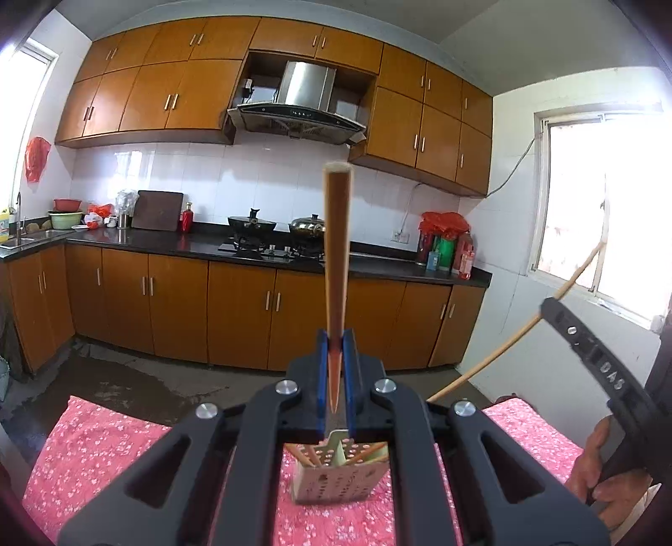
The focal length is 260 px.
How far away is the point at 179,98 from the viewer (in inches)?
44.60

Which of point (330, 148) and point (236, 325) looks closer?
point (236, 325)

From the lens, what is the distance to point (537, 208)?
134.7 cm

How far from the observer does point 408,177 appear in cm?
194.7

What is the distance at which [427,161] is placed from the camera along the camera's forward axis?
1626mm

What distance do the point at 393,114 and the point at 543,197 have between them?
3.993 feet

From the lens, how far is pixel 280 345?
1.499 metres

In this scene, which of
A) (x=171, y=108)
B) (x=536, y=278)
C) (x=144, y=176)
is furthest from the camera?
(x=144, y=176)

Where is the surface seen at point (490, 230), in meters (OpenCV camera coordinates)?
(1.261, -0.353, 1.787)

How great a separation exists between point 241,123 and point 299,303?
1256 millimetres

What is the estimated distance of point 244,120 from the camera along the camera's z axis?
1394 mm

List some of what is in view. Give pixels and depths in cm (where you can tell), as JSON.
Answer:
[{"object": "pink floral cloth", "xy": [105, 454]}, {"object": "dark countertop", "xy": [202, 246], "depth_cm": 139.5}, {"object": "range hood", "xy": [300, 111], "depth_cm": 127.7}, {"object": "single brown chopstick", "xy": [336, 260]}, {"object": "perforated pale utensil holder", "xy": [336, 479], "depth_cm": 26.9}]

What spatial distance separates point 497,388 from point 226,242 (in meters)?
2.172

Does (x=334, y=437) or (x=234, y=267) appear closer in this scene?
(x=334, y=437)

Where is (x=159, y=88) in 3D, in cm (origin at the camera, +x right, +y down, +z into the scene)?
(-115.0, -122.2, 106.5)

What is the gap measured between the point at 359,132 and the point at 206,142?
111.6 centimetres

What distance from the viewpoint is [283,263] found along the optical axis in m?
1.377

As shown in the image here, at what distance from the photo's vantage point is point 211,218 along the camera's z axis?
1732 millimetres
